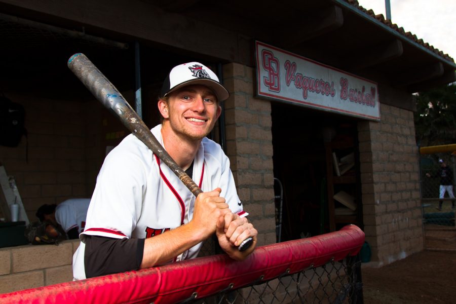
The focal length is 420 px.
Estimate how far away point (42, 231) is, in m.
3.406
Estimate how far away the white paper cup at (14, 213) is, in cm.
485.5
